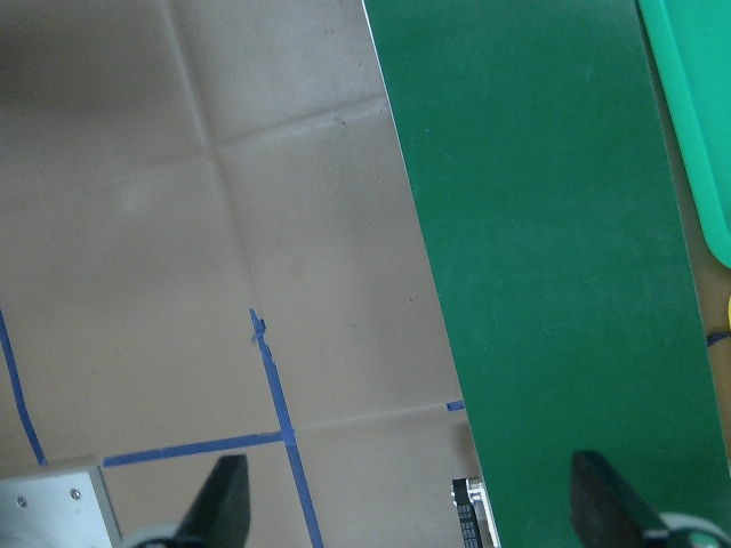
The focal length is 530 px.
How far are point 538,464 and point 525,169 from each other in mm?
189

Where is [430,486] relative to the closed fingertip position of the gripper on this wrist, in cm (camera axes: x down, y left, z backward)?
(11.8, -3.7, -27.4)

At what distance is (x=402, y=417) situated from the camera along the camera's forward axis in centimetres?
42.9

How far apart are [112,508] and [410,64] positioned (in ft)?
1.56

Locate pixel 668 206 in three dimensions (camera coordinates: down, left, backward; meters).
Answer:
(-0.037, -0.172, -0.306)

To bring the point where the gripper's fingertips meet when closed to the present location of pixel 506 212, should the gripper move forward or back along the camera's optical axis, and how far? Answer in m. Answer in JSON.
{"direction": "forward", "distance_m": 0.164}

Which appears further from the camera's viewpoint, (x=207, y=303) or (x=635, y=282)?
(x=207, y=303)

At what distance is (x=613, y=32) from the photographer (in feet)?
0.98

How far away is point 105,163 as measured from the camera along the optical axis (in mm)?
446

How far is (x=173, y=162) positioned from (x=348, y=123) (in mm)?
151

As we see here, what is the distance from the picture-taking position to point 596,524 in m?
0.13

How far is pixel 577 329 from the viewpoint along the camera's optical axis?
0.33 m

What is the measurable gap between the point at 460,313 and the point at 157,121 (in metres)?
0.29

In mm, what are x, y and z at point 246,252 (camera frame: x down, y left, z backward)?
(-14, 104, -434)

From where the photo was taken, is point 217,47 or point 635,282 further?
point 217,47

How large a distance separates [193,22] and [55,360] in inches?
12.74

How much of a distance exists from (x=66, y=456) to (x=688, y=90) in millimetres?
590

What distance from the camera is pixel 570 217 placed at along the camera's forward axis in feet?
1.04

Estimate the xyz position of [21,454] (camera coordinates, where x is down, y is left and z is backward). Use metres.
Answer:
(0.178, 0.338, -0.504)

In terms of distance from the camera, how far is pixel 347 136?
1.331 feet

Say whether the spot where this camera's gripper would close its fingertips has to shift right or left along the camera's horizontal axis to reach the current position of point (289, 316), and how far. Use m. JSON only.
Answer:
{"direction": "left", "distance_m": 0.079}

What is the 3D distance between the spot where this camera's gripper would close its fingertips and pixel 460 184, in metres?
0.20

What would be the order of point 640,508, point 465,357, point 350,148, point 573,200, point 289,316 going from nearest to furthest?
point 640,508 < point 573,200 < point 465,357 < point 350,148 < point 289,316

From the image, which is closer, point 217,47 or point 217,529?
point 217,529

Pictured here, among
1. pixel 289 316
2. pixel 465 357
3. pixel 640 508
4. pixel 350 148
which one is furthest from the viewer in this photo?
pixel 289 316

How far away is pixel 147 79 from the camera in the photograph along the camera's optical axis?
0.43 metres

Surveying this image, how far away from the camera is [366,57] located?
39.5 centimetres
